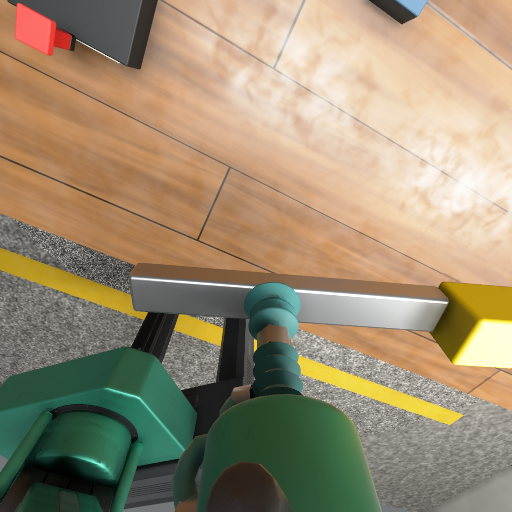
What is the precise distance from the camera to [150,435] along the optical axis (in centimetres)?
51.6

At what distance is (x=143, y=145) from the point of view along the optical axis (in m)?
0.414

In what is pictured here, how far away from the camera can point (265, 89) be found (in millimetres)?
379

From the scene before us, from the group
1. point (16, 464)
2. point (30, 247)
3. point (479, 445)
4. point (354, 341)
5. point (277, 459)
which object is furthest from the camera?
point (479, 445)

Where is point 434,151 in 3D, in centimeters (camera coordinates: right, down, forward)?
(26.7, -15.6, 41.9)

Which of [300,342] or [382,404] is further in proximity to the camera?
[382,404]

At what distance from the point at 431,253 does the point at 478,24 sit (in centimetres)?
32.5

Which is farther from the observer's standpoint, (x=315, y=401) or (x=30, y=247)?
(x=30, y=247)

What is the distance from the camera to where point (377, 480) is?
8.867ft

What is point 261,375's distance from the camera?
0.086 m

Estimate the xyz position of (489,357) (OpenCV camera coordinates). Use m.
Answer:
(0.098, 0.043, 0.118)

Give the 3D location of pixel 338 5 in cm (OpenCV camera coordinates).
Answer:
(9.9, -30.1, 33.7)

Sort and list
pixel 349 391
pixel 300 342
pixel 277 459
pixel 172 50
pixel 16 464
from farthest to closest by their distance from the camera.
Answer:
pixel 349 391 > pixel 300 342 > pixel 16 464 > pixel 172 50 > pixel 277 459

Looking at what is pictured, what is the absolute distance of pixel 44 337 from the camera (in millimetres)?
1763

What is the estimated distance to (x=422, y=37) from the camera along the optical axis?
0.353 meters

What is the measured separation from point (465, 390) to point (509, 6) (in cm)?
75.8

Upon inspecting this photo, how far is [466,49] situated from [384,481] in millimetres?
3528

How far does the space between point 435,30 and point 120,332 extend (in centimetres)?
191.1

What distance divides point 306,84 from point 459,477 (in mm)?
3782

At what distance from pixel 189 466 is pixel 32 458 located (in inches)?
20.74

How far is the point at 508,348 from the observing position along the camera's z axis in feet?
0.378

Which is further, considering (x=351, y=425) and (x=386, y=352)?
(x=386, y=352)

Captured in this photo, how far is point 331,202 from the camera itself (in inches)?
18.01
